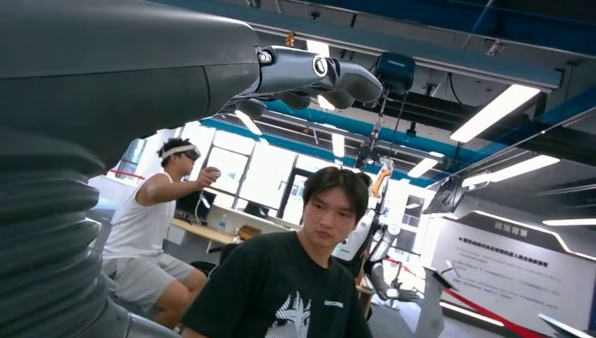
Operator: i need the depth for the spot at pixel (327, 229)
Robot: Close to 73.9 cm.
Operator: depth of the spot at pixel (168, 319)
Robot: Depth: 130.9 cm.
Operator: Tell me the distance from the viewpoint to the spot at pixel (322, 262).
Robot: Roughly 78.7 cm from the viewpoint.
